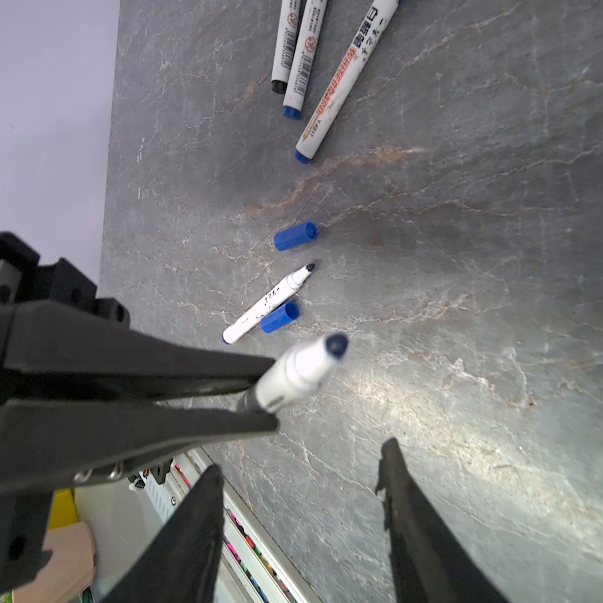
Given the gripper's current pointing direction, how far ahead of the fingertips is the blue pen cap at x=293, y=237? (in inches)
7.0 inches.
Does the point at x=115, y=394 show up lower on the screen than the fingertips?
No.
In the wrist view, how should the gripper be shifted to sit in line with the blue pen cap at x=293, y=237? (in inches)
Left: 0.2 inches / up: 0.3 inches.
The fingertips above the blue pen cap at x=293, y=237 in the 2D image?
No.
